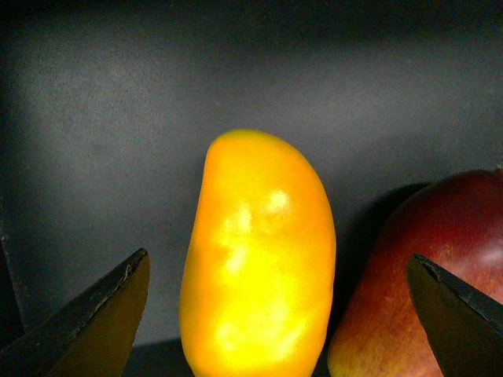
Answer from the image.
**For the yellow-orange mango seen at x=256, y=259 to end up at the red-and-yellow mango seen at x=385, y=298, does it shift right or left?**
right

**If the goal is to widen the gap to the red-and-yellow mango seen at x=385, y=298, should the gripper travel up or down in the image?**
up

